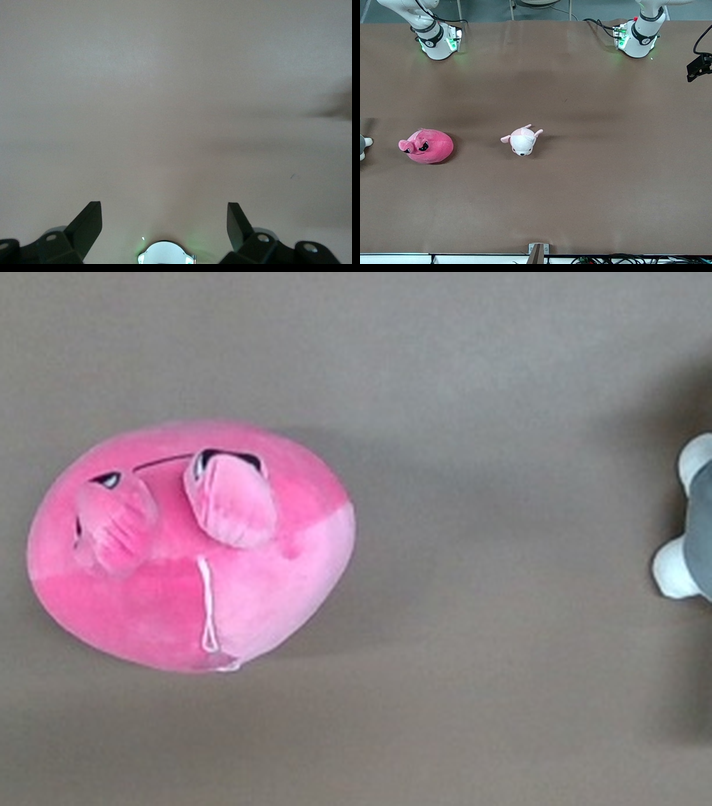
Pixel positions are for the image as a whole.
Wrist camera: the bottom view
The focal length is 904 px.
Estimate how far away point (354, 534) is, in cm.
55.9
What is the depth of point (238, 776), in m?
0.627
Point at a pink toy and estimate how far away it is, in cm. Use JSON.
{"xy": [200, 541], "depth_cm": 45.3}
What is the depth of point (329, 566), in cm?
52.5
